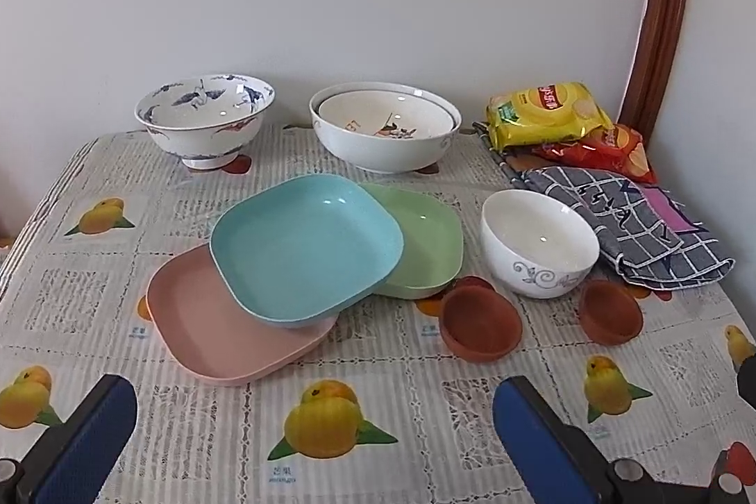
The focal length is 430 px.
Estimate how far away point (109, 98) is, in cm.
58.0
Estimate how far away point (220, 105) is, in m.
0.574
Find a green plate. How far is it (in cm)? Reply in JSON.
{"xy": [428, 265], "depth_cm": 39.7}
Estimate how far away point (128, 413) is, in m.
0.099
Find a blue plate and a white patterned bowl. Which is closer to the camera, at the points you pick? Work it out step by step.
Blue plate: pixel (309, 246), depth: about 36.7 cm
White patterned bowl: pixel (212, 130), depth: about 45.0 cm
Compare the depths: 36.7 < 45.0
Closer to the camera: blue plate
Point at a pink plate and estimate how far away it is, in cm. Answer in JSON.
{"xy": [209, 334], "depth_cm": 33.2}
